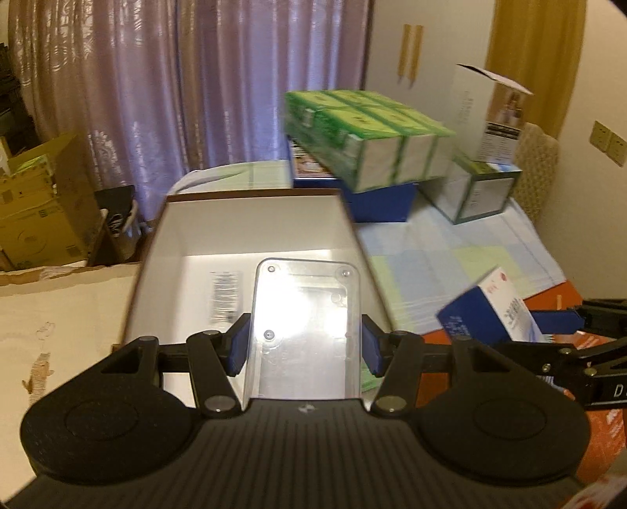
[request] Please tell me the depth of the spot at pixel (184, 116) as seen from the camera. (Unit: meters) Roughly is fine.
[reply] 1.23m or so.
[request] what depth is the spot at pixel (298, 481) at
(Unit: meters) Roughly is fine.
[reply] It's roughly 0.04m from the lens.
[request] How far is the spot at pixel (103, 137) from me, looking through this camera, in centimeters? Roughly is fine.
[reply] I'd say 118cm.
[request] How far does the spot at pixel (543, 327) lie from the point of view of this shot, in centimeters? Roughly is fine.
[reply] Estimated at 16cm.
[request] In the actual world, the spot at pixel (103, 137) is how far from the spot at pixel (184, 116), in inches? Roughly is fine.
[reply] I'd say 19in.
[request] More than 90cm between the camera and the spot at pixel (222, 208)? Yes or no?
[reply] no
